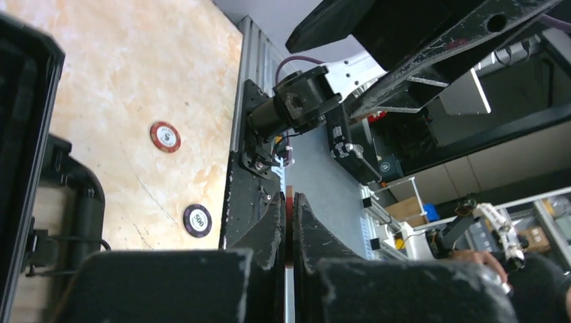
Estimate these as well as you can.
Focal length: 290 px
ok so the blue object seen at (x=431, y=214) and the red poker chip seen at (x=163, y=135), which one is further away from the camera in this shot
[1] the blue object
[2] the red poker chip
[1]

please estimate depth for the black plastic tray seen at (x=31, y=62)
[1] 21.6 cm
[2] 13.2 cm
[1]

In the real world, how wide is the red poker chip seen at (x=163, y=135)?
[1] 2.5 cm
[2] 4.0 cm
[2]

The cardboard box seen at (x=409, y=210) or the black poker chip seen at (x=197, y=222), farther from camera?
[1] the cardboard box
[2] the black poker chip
[1]

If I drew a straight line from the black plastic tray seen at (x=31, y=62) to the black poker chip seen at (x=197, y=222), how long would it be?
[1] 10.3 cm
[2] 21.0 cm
[2]

